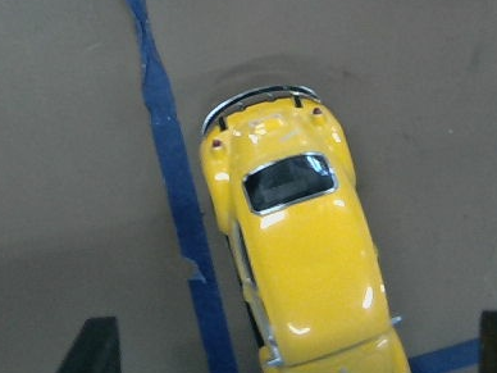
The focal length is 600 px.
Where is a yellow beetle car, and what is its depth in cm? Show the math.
Location: (276, 158)
Opposite edges: (239, 275), (370, 239)
Span in the image = sqrt((370 - 239)^2 + (275 - 239)^2) = 136 px
Actual span ≈ 4.2 cm
Distance from the camera = focal length * actual span / span in the image = 600 * 4.2 / 136 = 18.5 cm
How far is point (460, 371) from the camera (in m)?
0.225
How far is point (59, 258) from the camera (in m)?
0.205
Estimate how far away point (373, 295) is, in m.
0.182
